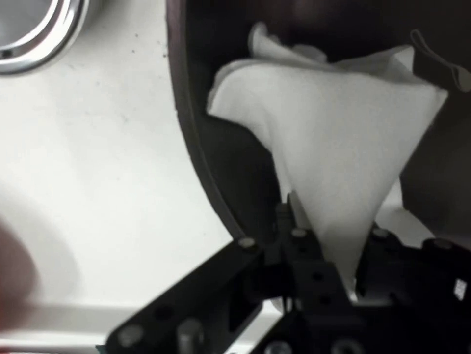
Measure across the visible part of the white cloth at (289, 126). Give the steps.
Physical size ≈ 8.5 cm
Edges: (212, 89), (398, 178)
Apparent size = √((398 - 212)² + (178 - 89)²) = 206 px
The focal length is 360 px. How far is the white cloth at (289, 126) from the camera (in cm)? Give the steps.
Distance from the camera = focal length · physical size / apparent size = 360 · 8.5 / 206 = 14.9 cm
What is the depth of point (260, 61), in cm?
15.4
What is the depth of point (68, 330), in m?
0.29
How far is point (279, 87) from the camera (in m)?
0.15
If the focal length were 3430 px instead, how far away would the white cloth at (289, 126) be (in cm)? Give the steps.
Distance from the camera = focal length · physical size / apparent size = 3430 · 8.5 / 206 = 141.5 cm
